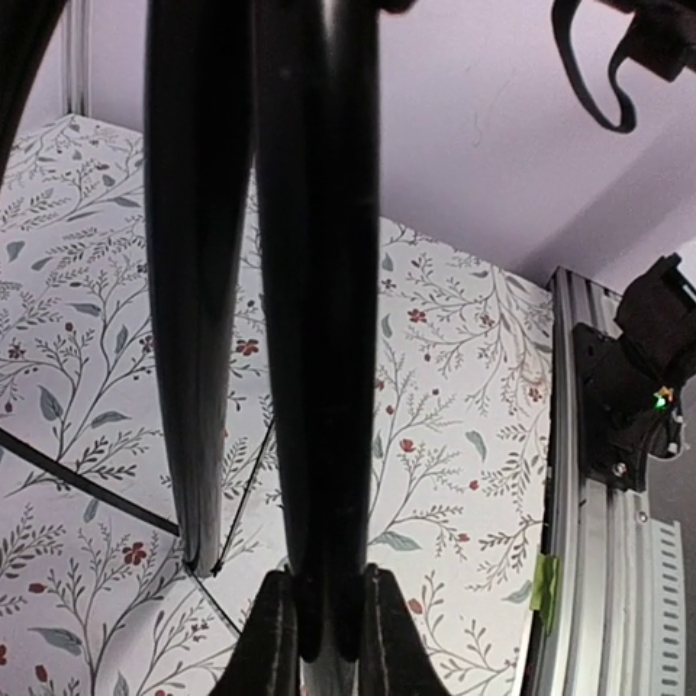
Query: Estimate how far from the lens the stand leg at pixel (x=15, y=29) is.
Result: Maybe 2.1 in.
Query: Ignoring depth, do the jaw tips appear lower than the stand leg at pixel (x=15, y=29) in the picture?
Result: Yes.
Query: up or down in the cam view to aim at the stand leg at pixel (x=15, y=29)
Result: Nudge it up.
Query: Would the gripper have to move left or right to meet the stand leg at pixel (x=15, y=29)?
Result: Left for the stand leg at pixel (x=15, y=29).
